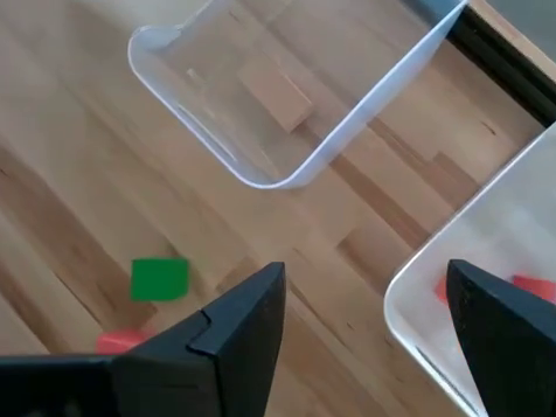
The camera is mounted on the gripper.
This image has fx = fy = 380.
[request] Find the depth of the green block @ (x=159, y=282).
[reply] 27.3 centimeters
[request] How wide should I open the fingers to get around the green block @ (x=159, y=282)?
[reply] 4.0 centimeters
